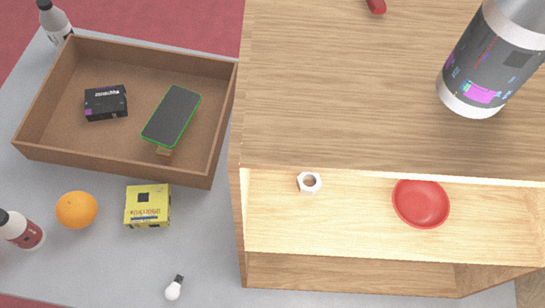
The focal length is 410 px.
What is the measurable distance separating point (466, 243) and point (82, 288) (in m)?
0.68

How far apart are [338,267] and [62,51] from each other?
77.6cm

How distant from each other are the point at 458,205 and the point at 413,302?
0.29m

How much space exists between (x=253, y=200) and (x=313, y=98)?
26.8 centimetres

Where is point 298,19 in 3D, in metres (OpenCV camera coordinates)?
(0.026, -0.130, 0.398)

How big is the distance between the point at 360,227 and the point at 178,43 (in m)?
1.83

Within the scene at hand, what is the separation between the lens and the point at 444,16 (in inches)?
16.13

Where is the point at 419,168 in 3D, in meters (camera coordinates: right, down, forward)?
(0.118, 0.012, 0.327)

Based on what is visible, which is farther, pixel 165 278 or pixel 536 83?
pixel 165 278

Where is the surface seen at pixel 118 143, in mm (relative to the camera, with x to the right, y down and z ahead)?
(-343, -22, 927)

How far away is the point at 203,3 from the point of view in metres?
2.31

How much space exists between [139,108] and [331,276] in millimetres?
577

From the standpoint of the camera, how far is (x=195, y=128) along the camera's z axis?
0.95 m

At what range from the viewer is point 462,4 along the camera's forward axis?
419 mm

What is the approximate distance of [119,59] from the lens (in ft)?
3.36

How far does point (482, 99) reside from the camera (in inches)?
12.98

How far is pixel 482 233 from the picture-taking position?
1.902 feet

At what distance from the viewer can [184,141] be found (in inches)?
36.90

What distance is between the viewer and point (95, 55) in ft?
3.37
